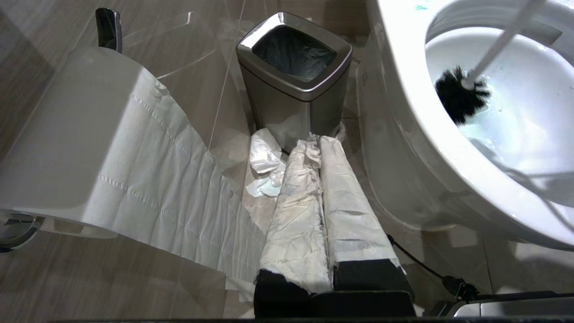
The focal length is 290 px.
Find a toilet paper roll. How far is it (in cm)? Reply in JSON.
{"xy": [67, 134], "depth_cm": 15.2}
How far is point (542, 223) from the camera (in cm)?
31.8
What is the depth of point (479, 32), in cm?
54.1
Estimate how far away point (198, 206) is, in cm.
26.8
